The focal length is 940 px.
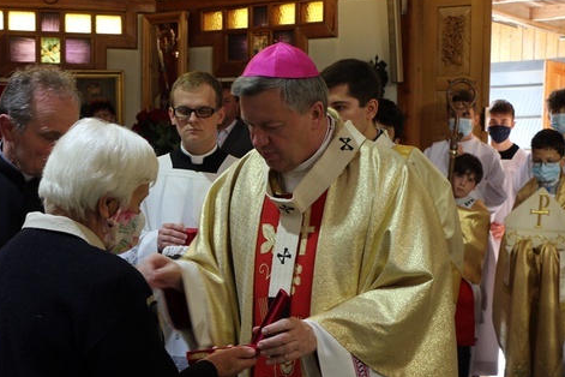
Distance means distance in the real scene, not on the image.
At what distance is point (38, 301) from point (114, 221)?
0.28 metres

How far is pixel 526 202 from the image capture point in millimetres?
6094

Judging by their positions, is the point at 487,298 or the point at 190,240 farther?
the point at 487,298

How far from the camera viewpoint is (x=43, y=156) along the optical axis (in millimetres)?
2670

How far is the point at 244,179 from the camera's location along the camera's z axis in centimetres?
297

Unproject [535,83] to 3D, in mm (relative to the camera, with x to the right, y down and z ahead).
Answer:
(3423, -1416, 12833)

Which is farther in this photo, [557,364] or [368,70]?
[557,364]

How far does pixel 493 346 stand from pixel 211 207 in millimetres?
4619

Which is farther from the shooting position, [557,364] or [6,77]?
[6,77]

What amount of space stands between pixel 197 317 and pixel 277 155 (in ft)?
1.74

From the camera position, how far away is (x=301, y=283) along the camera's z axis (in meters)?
2.73

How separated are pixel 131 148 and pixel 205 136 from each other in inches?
78.6

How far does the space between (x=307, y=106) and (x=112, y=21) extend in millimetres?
7599

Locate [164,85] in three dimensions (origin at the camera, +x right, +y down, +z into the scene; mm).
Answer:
(-1211, -1055, 9667)

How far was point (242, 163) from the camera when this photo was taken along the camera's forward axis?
3019 mm

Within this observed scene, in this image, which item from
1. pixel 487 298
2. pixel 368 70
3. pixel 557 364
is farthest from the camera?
pixel 487 298

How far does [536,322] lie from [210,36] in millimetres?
4832

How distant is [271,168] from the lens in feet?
9.23

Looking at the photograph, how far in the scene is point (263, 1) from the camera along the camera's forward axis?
363 inches

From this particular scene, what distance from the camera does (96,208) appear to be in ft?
6.59

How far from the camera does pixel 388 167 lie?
2746mm

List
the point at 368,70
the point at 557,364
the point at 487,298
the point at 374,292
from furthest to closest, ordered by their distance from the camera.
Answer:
the point at 487,298, the point at 557,364, the point at 368,70, the point at 374,292

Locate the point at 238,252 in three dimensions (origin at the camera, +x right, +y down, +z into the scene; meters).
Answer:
(-0.14, 0.20, 2.87)
